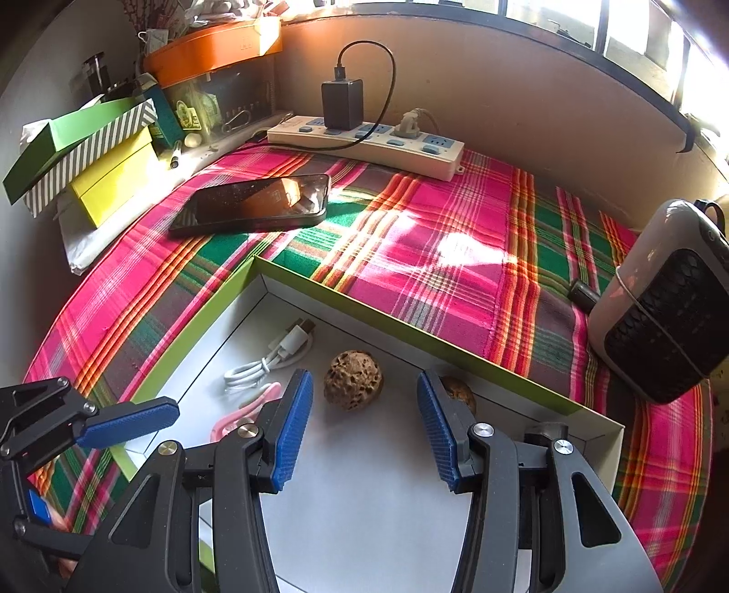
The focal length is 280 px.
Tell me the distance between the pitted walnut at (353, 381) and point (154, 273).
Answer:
Somewhere around 20.9 cm.
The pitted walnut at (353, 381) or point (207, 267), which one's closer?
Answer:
The pitted walnut at (353, 381), I think.
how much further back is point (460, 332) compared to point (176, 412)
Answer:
5.7 cm farther.
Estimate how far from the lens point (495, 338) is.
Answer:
16.5 cm from the camera.
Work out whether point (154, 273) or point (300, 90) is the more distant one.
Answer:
That would be point (300, 90).
